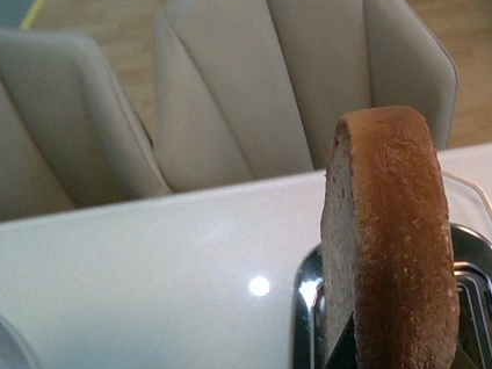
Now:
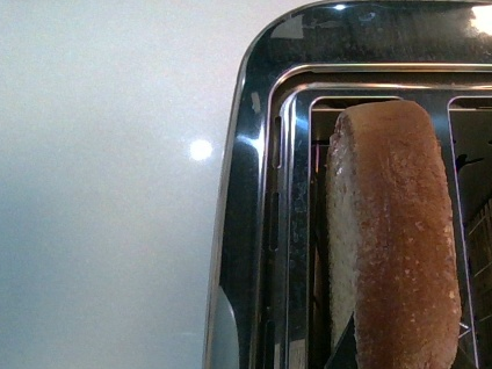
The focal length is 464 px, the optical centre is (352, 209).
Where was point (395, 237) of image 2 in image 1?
moved
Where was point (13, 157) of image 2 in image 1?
[141, 327]
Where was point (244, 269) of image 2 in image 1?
out of view
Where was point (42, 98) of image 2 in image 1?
[159, 281]
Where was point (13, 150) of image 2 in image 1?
[141, 322]
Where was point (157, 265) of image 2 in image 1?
out of view
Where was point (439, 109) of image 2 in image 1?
hidden
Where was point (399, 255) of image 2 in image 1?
moved
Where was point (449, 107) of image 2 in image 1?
hidden
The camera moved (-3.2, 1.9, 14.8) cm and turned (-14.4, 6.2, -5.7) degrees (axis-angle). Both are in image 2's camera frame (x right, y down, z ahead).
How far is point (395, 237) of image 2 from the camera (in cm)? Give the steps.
Match in image 1: it moved, so can't triangulate
Depth ≈ 7.6 cm
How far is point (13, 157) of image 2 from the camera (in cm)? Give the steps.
Match in image 1: (141, 327)
Lens distortion: too large to triangulate
Depth ≈ 38.1 cm
